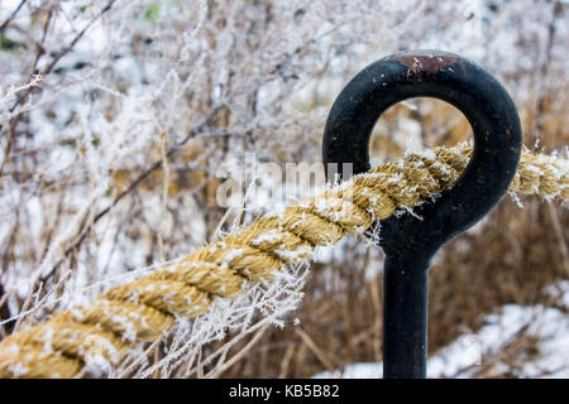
- true width of the black painted iron at (452, 202): 8.7 cm
- measured depth of the black painted iron at (452, 202): 36.0 cm
